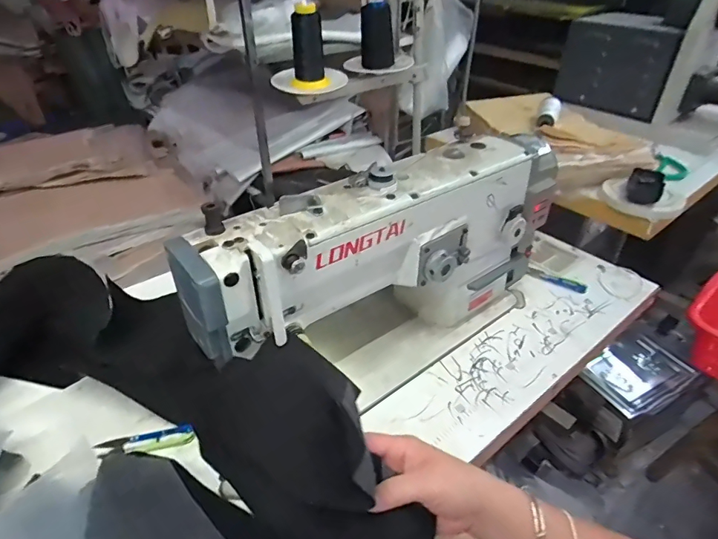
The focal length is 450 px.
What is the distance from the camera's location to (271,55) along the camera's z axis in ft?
4.44

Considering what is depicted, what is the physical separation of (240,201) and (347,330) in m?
1.20

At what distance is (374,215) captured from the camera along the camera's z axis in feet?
1.43

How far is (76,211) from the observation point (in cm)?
160.5

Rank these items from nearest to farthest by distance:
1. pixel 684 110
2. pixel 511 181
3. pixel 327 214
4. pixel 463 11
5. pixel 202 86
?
1. pixel 327 214
2. pixel 511 181
3. pixel 684 110
4. pixel 463 11
5. pixel 202 86

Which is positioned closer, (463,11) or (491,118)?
(491,118)

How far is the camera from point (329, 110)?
1.66m

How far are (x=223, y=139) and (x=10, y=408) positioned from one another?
132.5cm

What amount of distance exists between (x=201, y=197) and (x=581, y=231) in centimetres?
132.2

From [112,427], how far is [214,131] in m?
1.43

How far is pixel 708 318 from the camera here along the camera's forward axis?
984mm

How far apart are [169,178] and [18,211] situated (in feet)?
1.66

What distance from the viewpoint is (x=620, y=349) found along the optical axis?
3.972ft

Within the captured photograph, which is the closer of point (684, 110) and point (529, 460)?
point (684, 110)

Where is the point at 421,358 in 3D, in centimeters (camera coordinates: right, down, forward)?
(8.1, 11.5, 58.2)

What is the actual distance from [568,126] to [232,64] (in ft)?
5.07

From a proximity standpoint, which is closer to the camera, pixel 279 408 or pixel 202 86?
pixel 279 408

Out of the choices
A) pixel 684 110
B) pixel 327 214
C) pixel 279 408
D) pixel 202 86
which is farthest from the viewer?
pixel 202 86

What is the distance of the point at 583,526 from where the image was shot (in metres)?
0.39

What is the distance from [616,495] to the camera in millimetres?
1096

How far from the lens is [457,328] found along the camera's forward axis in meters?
0.63

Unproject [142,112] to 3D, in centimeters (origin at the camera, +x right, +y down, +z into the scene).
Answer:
(-108.4, -78.8, 225.2)

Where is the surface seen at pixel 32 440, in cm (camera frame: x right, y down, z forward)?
(-35.6, 18.6, 49.5)
